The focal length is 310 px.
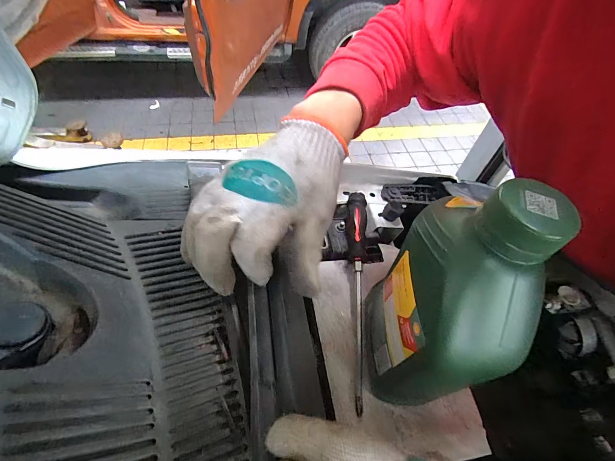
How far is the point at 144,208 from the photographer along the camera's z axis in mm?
312

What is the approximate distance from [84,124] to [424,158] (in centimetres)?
239.9

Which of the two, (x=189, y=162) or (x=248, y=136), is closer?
(x=189, y=162)

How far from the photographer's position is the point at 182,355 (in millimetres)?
226

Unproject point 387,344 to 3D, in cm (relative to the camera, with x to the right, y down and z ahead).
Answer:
(6.5, 9.2, 25.3)

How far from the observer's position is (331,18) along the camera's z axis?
2147 mm

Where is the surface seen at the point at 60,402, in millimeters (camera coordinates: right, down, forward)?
(-125, 87, 158)

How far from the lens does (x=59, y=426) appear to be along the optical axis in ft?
0.50

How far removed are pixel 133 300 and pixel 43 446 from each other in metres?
0.11

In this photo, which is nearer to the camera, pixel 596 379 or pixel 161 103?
pixel 596 379

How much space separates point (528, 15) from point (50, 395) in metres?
0.37

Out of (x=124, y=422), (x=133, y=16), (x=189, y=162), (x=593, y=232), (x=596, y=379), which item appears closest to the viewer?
(x=124, y=422)

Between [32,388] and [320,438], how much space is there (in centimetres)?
14.3

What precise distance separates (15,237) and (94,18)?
2546 mm

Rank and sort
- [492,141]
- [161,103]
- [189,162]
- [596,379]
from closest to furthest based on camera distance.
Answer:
1. [189,162]
2. [596,379]
3. [492,141]
4. [161,103]

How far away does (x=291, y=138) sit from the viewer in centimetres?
26.1

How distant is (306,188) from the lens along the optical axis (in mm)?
236

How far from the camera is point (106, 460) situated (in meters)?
0.16

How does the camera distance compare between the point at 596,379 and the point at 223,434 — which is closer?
the point at 223,434

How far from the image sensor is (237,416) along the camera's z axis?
20.3 cm

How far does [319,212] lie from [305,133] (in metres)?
0.07

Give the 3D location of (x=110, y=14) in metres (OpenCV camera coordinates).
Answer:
(-1.290, -1.416, 2.035)

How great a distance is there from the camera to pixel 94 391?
0.17 m
